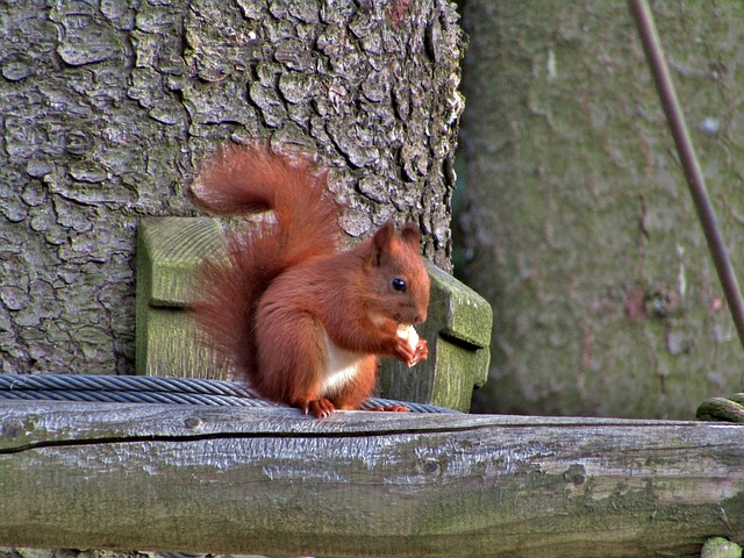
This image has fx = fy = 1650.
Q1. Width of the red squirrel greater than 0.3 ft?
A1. yes

